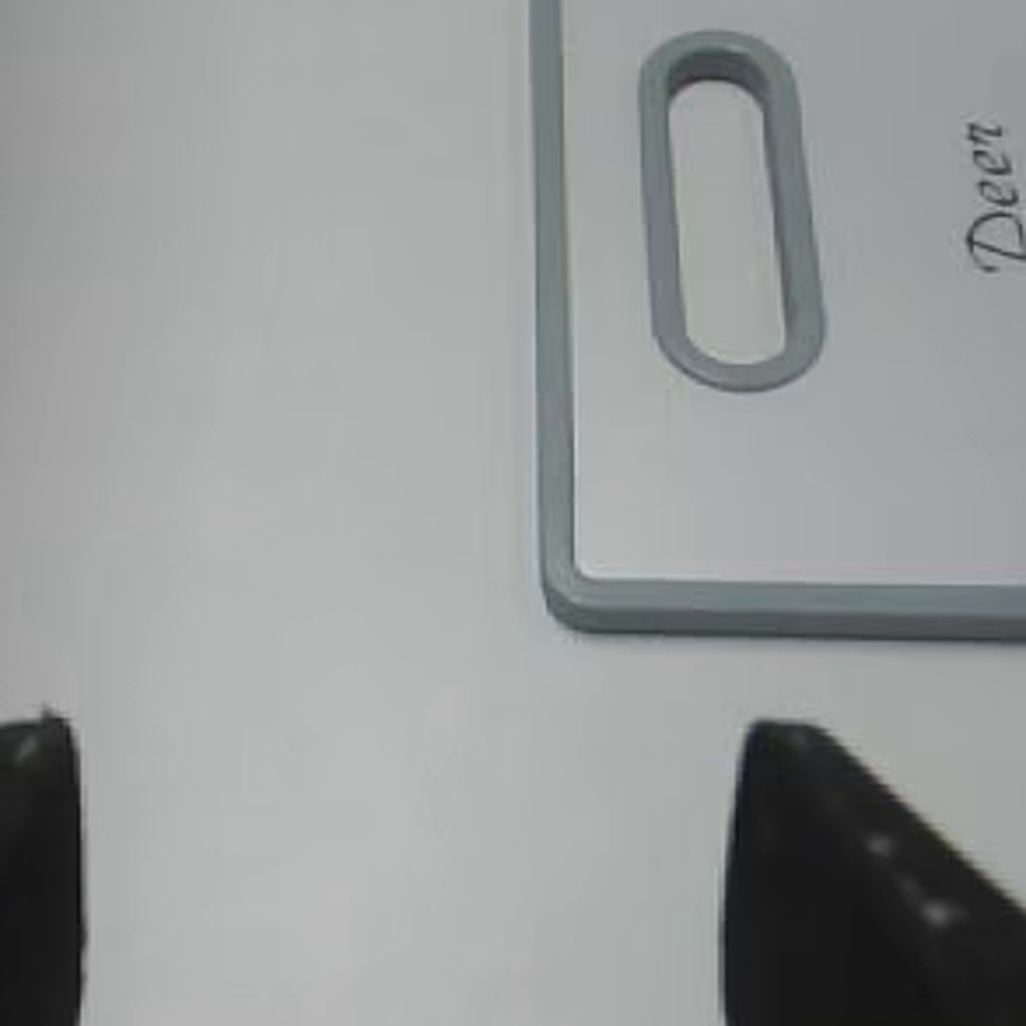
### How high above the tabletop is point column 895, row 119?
Its height is 0.0 cm.

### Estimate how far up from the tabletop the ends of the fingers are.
The tips are 23.4 cm up.

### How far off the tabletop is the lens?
It's 35.3 cm up.

